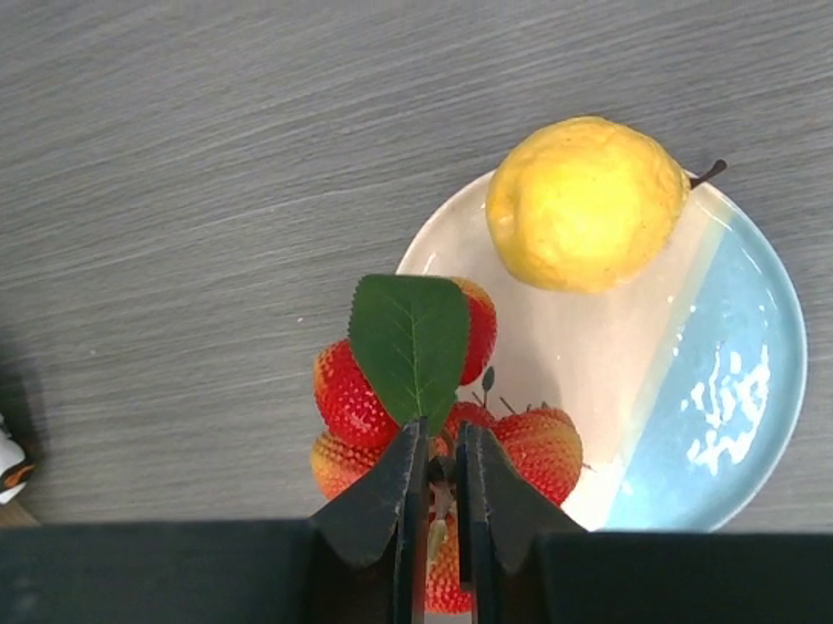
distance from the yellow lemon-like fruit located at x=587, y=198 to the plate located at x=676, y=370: 11.0cm
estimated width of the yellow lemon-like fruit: 7.3cm
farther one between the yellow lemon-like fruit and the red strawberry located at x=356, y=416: the yellow lemon-like fruit
